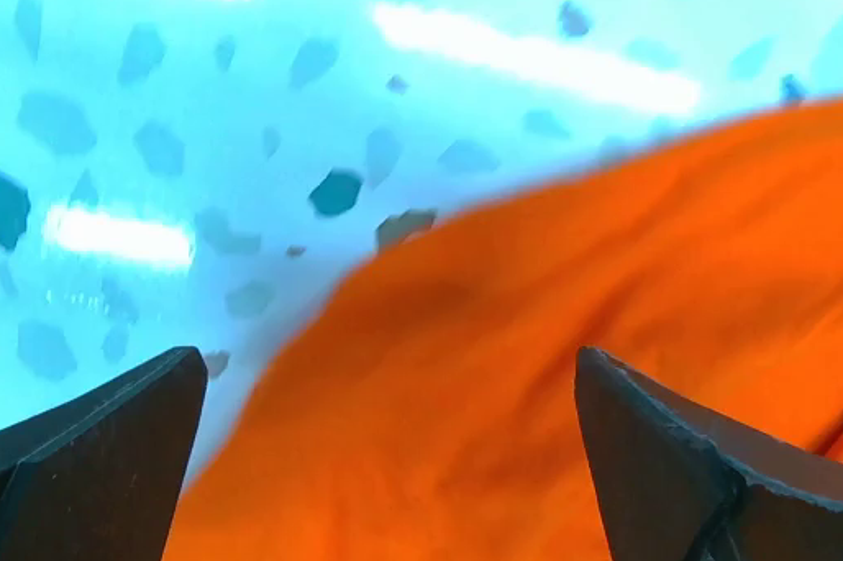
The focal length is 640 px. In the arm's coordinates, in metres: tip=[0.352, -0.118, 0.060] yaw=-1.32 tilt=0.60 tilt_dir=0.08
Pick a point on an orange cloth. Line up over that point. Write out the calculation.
Orange cloth: pixel (399, 496)
Spot straight below the gripper: (375, 300)
Offset right in the image: about 0.006 m
Offset up in the image: about -0.068 m
Image right, in the arm's axes = (cos(yaw), sin(yaw)) = (cos(-1.32), sin(-1.32)) = (0.248, -0.969)
Image up, in the arm's axes = (-sin(yaw), cos(yaw)) = (0.969, 0.248)
Move = offset right * image right + offset up * image up = 0.006 * (0.248, -0.969) + (-0.068) * (0.969, 0.248) = (-0.064, -0.023) m
Goal = tip + move = (0.352, -0.118) + (-0.064, -0.023) = (0.288, -0.141) m
Distance to move = sqrt((-0.064)^2 + (-0.023)^2) = 0.068 m
Lined up before the move (within 0.02 m)? 0.068 >= 0.02, so no
